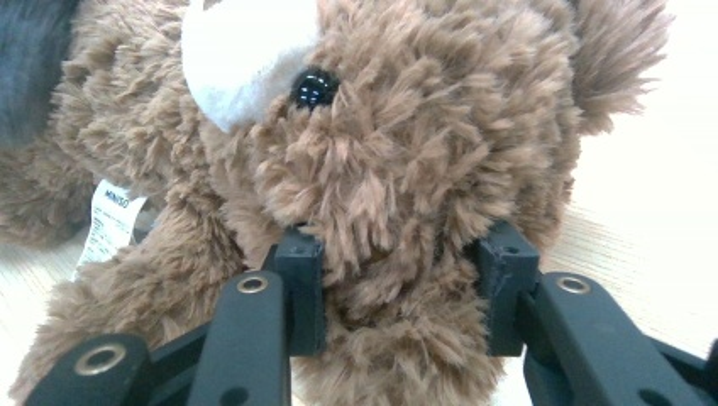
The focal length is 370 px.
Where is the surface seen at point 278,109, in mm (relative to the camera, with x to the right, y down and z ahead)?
(-17, -20, 79)

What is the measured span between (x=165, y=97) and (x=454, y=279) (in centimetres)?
10.5

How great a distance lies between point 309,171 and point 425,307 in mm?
38

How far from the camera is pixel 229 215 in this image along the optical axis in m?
0.091

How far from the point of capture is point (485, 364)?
7.7 cm

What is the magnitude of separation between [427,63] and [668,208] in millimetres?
127

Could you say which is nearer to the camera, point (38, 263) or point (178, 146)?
point (178, 146)

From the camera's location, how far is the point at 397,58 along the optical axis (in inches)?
2.90

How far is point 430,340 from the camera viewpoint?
7.7 centimetres

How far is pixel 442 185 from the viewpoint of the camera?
0.251 feet

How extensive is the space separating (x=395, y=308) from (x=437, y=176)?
1.19 inches

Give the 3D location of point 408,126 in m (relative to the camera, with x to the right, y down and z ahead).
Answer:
(0.010, -0.016, 0.075)

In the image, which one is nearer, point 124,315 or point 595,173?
point 124,315

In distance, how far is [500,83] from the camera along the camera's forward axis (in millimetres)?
76

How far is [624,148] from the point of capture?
0.166m

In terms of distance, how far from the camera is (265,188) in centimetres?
8.1

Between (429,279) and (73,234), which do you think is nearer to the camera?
(429,279)
